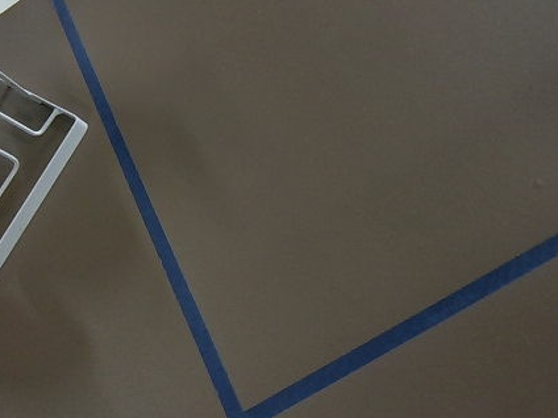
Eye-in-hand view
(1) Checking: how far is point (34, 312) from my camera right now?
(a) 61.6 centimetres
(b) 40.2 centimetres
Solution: b
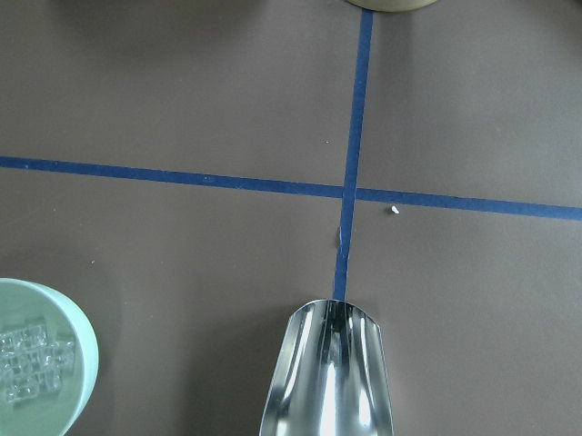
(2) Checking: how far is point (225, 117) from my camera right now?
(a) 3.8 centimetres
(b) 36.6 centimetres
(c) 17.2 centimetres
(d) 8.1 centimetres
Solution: b
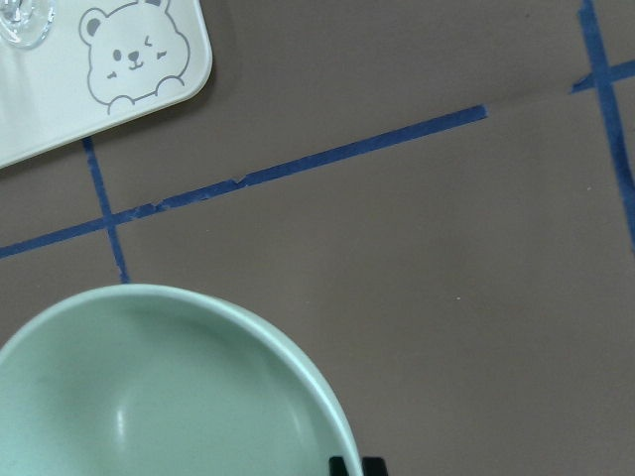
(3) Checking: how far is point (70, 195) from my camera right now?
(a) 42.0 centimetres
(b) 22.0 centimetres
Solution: a
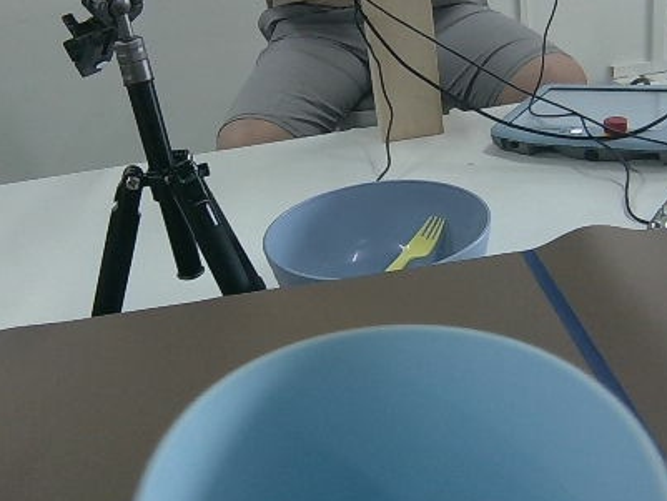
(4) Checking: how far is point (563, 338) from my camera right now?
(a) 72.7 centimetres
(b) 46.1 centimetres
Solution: b
